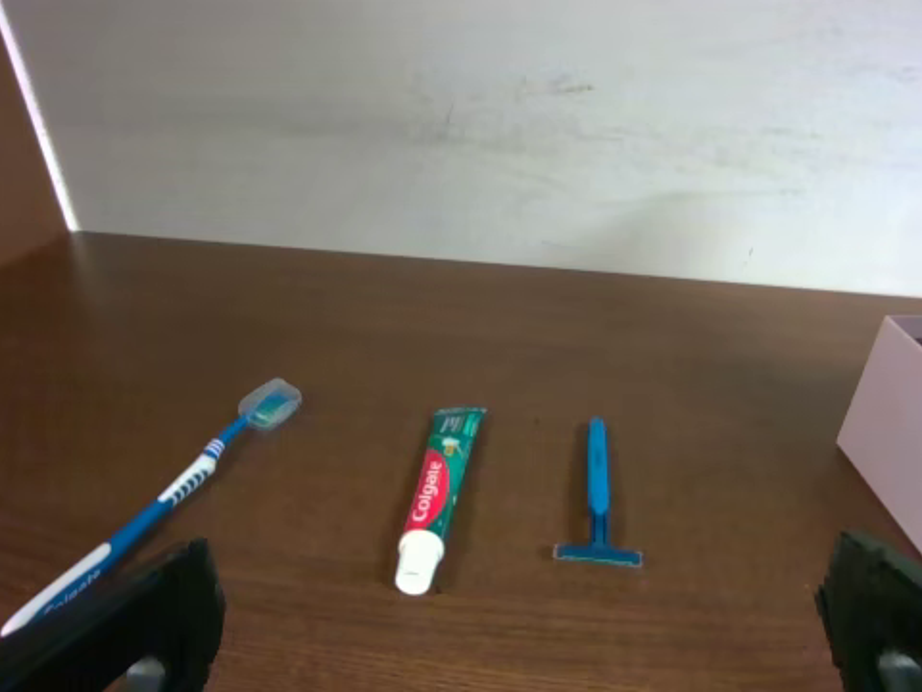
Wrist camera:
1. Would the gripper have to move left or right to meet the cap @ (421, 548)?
left
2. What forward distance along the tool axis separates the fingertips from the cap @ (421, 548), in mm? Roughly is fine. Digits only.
145
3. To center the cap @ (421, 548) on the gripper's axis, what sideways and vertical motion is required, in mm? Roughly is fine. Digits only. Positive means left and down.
49, 136
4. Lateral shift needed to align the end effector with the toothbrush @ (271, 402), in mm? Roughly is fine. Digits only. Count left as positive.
161
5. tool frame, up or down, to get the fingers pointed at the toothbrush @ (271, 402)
down
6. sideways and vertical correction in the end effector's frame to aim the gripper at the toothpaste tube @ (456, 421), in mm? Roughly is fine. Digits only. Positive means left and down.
44, 135
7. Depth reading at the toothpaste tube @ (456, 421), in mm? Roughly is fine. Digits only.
380
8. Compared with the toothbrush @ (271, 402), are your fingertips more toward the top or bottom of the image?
bottom
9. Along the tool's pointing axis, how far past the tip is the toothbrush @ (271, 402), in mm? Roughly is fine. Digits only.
265
